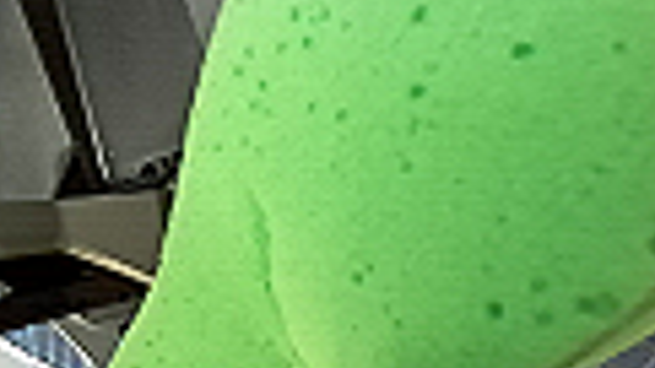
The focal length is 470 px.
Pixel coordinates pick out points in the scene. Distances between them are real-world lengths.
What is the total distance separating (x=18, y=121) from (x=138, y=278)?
1.019ft

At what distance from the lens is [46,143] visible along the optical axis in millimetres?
502

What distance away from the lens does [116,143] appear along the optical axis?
51.2 cm

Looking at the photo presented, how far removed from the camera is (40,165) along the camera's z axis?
0.512m

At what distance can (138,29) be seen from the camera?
0.476m

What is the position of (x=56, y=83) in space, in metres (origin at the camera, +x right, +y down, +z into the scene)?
(-0.291, -0.108, 0.490)

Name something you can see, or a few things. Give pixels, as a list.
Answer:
- sponge [419,192]

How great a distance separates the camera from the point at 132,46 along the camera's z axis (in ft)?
1.582

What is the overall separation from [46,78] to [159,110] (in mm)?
129

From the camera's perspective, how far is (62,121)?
48.8 centimetres

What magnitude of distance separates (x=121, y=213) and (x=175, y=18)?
0.225 meters

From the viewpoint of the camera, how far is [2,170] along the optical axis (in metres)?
0.538

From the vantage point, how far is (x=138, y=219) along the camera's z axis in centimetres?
33.4

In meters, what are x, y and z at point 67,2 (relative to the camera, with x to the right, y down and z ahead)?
(-0.284, -0.198, 0.502)

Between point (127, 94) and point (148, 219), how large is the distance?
0.708 feet
